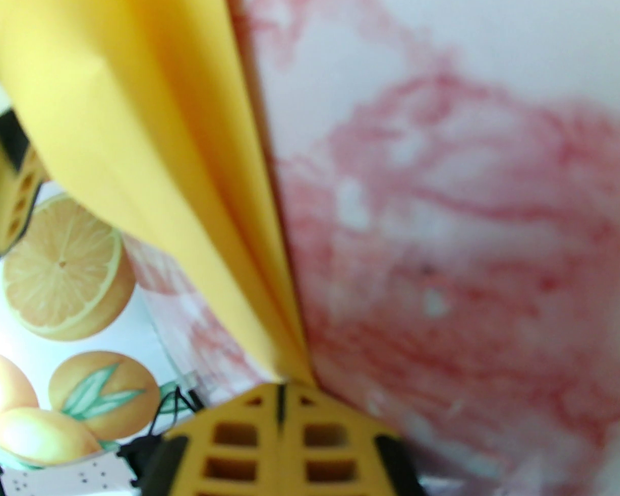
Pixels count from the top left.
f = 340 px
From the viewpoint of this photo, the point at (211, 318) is 155 mm away.
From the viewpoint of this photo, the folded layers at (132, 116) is 56 mm away.
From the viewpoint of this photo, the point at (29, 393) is 461 mm away.
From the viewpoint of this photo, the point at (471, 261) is 39 mm away.
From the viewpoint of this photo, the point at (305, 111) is 52 mm away.
